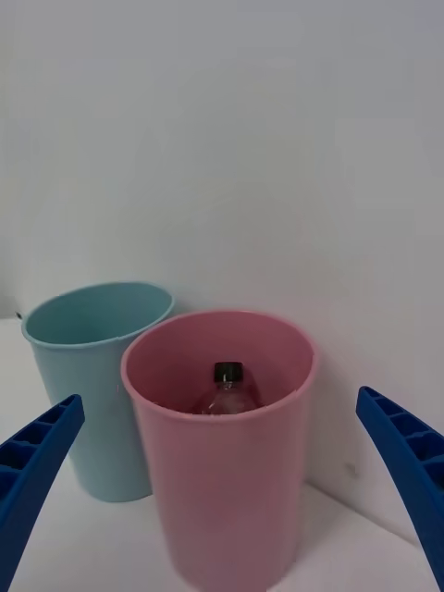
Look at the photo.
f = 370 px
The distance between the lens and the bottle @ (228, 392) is 37 cm.
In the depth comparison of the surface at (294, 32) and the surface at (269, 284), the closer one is the surface at (294, 32).
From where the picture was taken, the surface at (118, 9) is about 37 cm away.
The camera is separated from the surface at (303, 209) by 32 cm.
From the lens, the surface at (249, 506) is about 28 cm away.
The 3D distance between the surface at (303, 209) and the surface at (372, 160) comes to 7 cm.
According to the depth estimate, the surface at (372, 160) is 27 cm from the camera.
